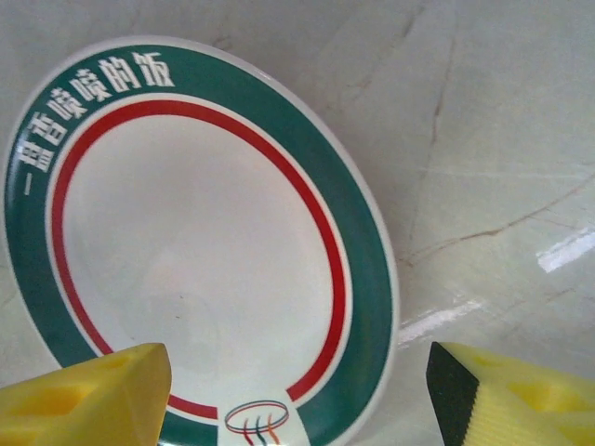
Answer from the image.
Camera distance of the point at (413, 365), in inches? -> 5.3 inches
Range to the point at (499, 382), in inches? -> 2.7 inches
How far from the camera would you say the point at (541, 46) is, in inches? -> 3.8 inches
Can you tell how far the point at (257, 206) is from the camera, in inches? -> 5.5 inches
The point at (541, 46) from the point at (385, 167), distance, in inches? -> 2.0 inches
